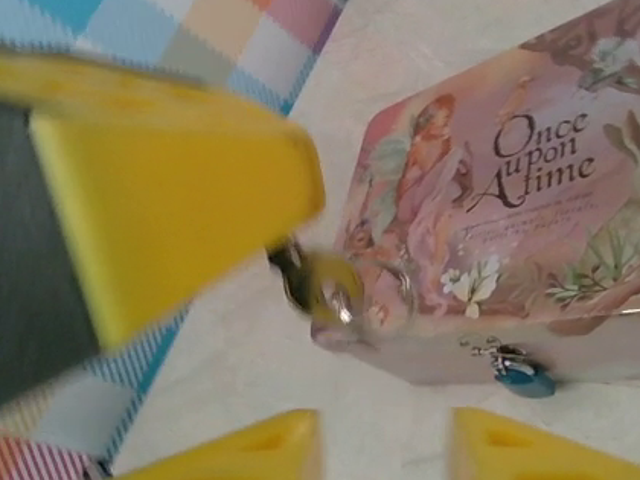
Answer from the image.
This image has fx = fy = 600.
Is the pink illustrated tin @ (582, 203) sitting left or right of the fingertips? Right.
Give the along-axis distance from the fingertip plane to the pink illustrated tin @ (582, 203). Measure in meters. Roughly 0.172 meters.
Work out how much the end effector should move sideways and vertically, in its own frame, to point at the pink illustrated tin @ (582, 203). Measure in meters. 0.090 meters to the right / 0.040 meters down.
